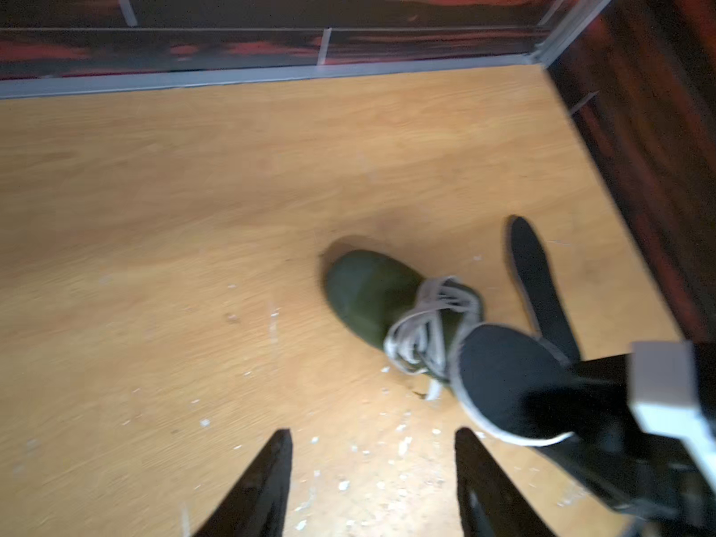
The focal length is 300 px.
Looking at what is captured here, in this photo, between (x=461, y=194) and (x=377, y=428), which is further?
(x=461, y=194)

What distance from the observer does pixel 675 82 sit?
488 mm

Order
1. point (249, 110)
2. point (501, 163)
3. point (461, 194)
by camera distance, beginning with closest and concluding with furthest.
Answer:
point (249, 110)
point (461, 194)
point (501, 163)

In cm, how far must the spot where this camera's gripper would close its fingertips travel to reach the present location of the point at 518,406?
13.6

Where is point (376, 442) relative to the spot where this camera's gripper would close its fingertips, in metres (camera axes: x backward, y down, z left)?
(-0.239, 0.130, -0.019)

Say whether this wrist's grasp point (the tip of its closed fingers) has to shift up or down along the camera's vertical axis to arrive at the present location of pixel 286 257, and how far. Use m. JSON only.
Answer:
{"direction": "up", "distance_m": 0.064}

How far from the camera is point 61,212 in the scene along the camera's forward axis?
0.30 meters

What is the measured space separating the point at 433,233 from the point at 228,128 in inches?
11.76

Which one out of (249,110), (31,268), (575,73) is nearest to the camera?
(31,268)

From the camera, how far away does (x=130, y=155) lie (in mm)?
335

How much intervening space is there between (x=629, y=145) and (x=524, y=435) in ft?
2.15

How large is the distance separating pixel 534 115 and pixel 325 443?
65.2 centimetres

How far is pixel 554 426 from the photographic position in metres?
0.19

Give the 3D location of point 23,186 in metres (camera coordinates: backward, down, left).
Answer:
(-0.298, -0.074, 0.322)

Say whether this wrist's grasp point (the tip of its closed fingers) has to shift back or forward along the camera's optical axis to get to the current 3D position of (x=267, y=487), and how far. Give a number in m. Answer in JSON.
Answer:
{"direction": "back", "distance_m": 0.022}

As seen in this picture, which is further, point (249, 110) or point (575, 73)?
point (575, 73)

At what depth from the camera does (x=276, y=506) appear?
0.08 metres

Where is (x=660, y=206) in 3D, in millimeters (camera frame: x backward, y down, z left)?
(-552, -109, -570)

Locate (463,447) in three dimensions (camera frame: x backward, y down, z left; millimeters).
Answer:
(-85, 48, -30)

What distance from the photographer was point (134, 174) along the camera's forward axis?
331mm

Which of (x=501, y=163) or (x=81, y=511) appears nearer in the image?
(x=81, y=511)

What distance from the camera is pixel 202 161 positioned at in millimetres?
358

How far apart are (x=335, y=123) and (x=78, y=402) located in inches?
15.93

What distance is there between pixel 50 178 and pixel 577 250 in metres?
0.72

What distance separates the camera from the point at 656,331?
1.728 ft

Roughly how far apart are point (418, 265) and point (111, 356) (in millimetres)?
346

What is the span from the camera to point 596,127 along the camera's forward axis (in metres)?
0.60
